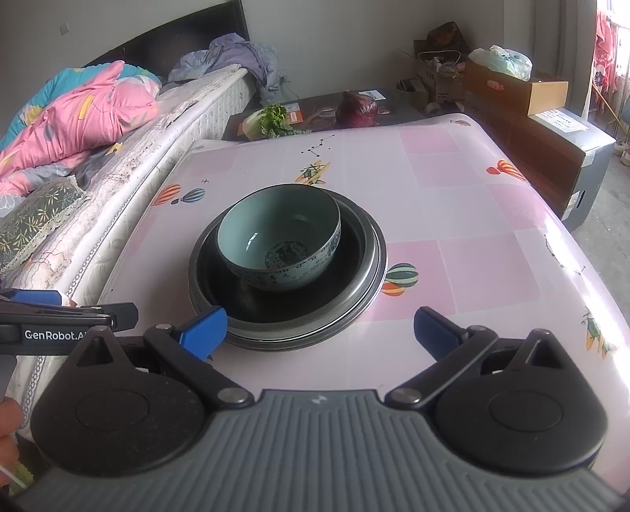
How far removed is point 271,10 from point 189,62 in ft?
1.996

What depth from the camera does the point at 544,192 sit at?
2.526 feet

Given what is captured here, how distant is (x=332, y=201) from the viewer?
0.890ft

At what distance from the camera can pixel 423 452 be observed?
39 millimetres

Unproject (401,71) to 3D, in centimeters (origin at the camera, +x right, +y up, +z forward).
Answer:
(53.8, 110.9, 165.3)

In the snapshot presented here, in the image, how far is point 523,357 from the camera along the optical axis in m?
0.063

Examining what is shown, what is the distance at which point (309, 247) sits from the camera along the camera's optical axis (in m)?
0.305

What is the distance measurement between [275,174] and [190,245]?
180mm

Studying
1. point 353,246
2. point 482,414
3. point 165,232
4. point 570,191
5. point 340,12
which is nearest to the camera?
point 482,414

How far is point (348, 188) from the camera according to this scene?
414 mm

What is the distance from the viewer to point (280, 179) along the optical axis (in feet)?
1.491

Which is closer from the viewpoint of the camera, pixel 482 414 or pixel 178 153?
pixel 482 414

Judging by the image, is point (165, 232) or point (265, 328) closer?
point (265, 328)

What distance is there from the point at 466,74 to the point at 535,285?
975 mm

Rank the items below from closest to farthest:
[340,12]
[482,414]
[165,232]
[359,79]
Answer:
[482,414], [165,232], [340,12], [359,79]

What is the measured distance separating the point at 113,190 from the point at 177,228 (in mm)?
233

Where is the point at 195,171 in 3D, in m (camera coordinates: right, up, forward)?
(-0.241, 0.136, 0.531)

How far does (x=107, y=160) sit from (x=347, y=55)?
1578mm

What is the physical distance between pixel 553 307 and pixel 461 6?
179.7cm

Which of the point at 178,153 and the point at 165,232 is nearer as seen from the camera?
the point at 165,232

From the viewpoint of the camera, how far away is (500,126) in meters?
0.855

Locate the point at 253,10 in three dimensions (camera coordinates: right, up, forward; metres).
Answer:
(-0.405, 1.414, 1.378)

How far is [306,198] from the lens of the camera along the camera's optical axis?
297mm
